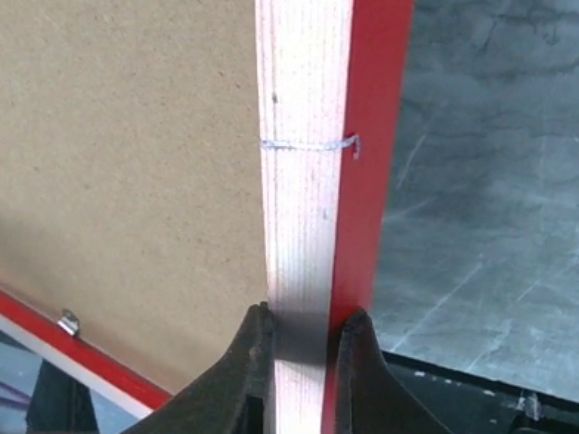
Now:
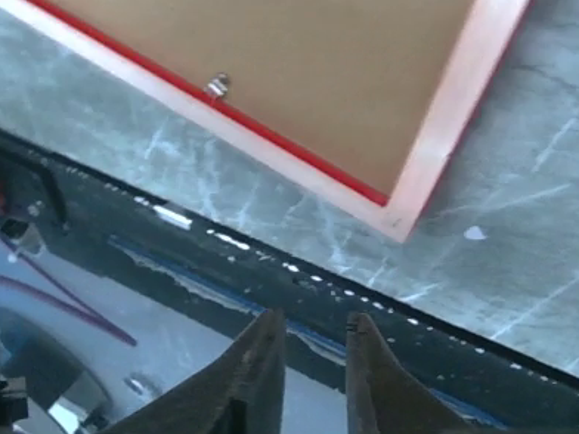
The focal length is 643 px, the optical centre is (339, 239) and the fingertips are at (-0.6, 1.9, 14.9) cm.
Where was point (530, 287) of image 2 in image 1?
[418, 298]
